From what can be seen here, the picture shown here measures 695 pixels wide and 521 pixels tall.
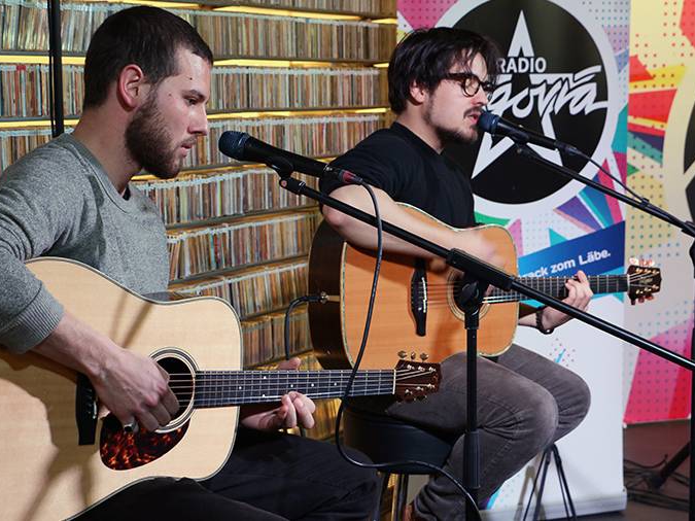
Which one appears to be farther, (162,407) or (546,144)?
(546,144)

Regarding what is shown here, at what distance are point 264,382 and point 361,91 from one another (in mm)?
2287

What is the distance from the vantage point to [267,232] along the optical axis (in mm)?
3959

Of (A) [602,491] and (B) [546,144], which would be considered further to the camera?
(A) [602,491]

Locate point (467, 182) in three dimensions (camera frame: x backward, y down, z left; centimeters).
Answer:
(-347, -25, -39)

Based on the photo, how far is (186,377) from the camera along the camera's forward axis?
7.22ft

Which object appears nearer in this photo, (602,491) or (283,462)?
(283,462)

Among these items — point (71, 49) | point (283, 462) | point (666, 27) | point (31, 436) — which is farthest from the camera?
point (666, 27)

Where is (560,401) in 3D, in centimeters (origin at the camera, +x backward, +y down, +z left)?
(-329, 43, -65)

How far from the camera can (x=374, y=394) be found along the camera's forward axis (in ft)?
8.48

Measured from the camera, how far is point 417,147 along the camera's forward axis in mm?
3281

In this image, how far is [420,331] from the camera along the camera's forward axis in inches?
119

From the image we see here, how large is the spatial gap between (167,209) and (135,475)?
58.6 inches

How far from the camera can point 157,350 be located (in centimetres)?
215

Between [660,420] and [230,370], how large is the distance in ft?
12.1

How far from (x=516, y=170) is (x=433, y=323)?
0.91 meters

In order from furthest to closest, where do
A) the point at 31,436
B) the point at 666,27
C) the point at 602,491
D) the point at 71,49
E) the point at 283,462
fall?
the point at 666,27 > the point at 602,491 > the point at 71,49 > the point at 283,462 > the point at 31,436

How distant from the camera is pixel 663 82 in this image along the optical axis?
532 centimetres

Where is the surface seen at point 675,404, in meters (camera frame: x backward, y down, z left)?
(-5.46, 0.73, -1.66)

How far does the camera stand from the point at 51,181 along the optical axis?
207cm

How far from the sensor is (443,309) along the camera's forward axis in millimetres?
3061

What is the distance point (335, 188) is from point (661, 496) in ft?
6.85

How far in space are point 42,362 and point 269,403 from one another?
23.4 inches
